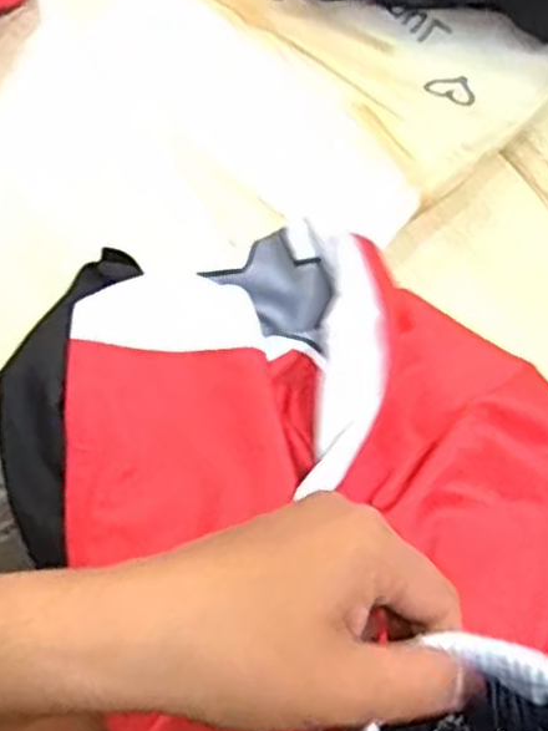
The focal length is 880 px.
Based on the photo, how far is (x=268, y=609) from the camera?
24.4 centimetres

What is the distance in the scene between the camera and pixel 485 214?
0.454m

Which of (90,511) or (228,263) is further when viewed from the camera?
(228,263)

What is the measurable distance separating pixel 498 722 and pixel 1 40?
17.70 inches

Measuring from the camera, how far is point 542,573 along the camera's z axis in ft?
1.158

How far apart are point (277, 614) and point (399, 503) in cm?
13.7

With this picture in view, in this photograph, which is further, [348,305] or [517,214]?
[517,214]

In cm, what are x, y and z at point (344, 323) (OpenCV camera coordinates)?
(3.1, -1.8, 37.9)

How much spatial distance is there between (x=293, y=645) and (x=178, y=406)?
0.166 meters

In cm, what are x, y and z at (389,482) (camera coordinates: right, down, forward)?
(5.0, 5.1, 37.8)

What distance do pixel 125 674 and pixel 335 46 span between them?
0.370 m

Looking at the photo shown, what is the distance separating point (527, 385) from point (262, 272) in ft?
0.447

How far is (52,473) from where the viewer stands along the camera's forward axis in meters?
0.388

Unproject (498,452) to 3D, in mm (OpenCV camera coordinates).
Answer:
(96, 37, 370)

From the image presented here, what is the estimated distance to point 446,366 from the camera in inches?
15.95

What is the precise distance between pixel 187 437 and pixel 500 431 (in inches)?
5.31

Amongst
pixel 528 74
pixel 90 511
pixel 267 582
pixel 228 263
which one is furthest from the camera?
pixel 528 74

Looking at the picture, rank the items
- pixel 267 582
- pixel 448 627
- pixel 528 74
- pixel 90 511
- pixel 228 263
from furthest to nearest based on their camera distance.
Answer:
pixel 528 74, pixel 228 263, pixel 90 511, pixel 448 627, pixel 267 582

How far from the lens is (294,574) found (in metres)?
0.250

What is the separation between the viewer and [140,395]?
391mm

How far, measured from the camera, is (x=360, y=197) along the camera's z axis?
17.29 inches

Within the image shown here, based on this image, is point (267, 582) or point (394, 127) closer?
point (267, 582)

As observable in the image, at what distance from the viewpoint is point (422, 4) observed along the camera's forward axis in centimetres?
49.7
